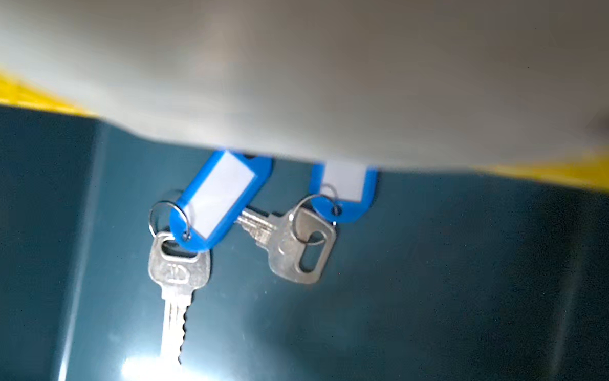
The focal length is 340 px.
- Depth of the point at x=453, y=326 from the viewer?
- 0.127 meters
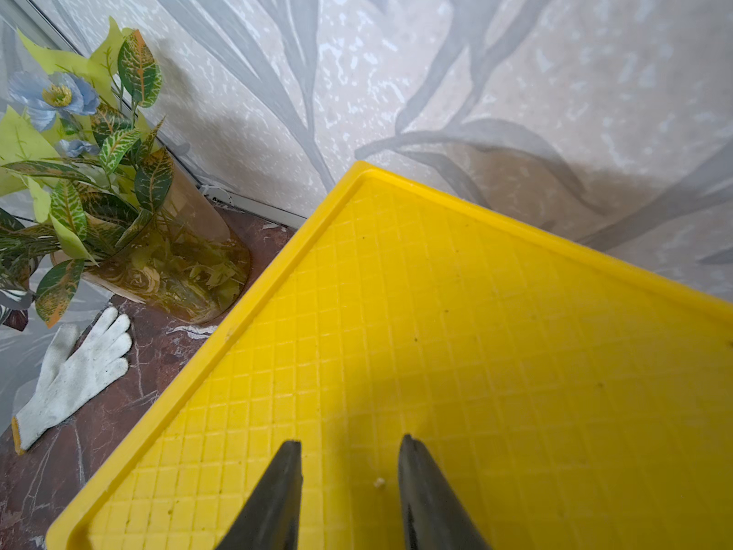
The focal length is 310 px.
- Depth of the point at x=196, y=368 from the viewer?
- 0.130 meters
